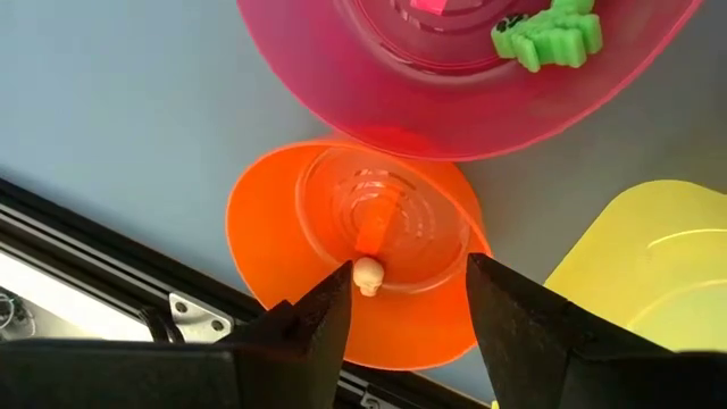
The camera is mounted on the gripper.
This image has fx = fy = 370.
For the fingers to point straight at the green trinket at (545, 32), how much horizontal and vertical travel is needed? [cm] 4.1 centimeters right and 6.7 centimeters up, roughly.
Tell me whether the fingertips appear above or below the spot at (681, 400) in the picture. In the picture, the fingertips are above the spot at (681, 400).
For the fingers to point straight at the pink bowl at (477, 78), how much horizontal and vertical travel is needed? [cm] 3.0 centimeters right and 5.4 centimeters up, roughly.
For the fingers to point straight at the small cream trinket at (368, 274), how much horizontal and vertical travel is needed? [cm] 0.9 centimeters left and 4.5 centimeters down, roughly.
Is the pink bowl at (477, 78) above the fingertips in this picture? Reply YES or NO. YES.
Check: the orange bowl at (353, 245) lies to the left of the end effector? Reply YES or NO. YES
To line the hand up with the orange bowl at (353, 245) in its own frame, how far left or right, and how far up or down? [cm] Shift 1.8 centimeters left and 3.4 centimeters down.
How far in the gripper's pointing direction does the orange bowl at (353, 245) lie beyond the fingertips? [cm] It's 8.8 centimeters.
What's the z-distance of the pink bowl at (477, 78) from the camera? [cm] 13.5 centimeters from the camera.
